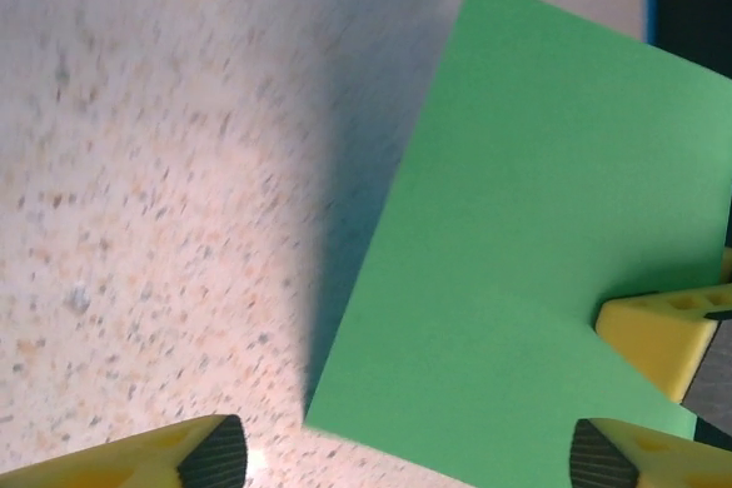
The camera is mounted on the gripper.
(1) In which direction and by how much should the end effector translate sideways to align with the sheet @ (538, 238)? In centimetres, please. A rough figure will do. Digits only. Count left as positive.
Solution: -5
